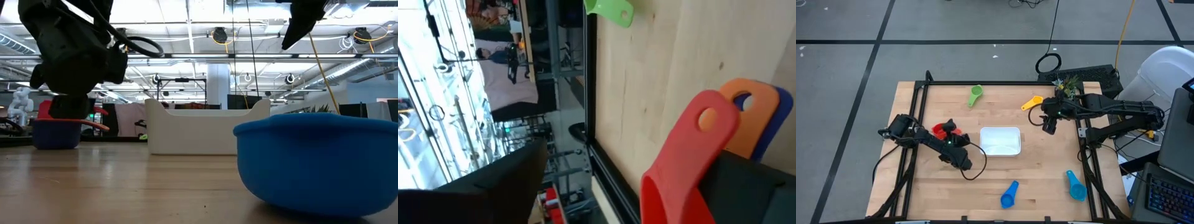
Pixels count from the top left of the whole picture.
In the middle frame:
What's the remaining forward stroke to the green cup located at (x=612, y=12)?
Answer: 0.179m
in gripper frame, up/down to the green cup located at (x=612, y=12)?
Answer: 0.089m up
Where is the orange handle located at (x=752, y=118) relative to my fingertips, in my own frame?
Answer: 0.064m to the right / 0.021m up / 0.007m back
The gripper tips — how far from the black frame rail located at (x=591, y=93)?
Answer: 0.323m
